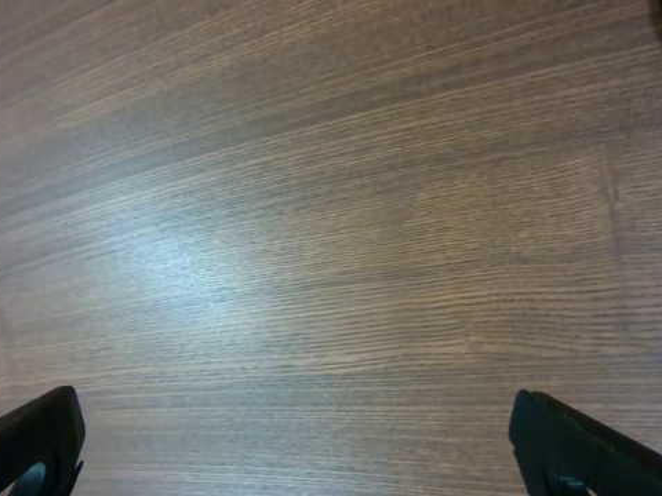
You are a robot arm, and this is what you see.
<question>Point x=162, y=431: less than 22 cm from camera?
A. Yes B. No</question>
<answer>B</answer>
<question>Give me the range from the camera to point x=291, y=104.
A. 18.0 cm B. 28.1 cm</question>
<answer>B</answer>
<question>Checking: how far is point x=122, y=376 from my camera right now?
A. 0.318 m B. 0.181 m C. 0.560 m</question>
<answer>A</answer>
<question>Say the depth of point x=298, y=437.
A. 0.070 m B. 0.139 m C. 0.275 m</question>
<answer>C</answer>
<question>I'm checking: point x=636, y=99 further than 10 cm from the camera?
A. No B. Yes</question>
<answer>B</answer>
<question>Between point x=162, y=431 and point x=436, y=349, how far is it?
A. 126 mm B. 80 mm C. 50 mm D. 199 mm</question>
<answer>D</answer>
